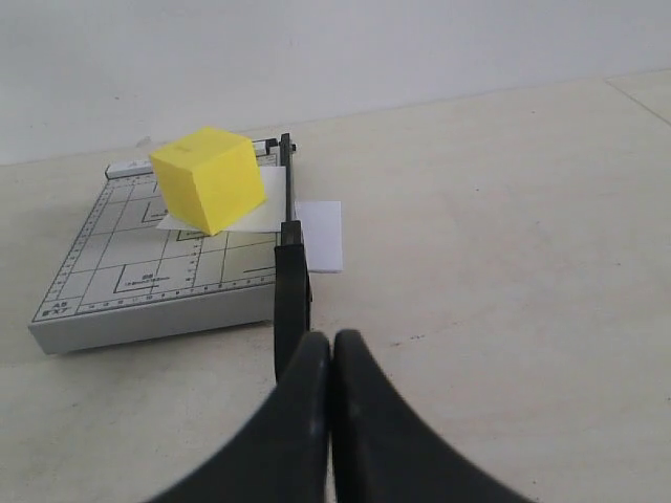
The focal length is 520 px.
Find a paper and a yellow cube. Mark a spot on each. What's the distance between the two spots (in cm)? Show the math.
Paper: pixel (266, 219), depth ~ 42.2 cm
Yellow cube: pixel (208, 173), depth ~ 39.1 cm
Offset across the image ~ 5.3 cm
Depth offset = 42.2 - 39.1 = 3.1 cm
Distance = sqrt(offset across the image**2 + depth offset**2) = sqrt(5.3**2 + 3.1**2) = 6.1 cm
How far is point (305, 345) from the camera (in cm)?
10.6
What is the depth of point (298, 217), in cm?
48.6
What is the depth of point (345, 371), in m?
0.096
